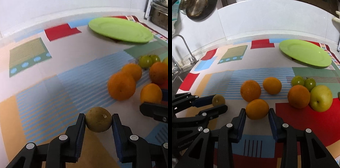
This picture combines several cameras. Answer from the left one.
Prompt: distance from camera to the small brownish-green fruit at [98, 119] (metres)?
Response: I'd estimate 0.104 metres.

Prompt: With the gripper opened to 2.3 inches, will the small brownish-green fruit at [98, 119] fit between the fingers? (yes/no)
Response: Yes.

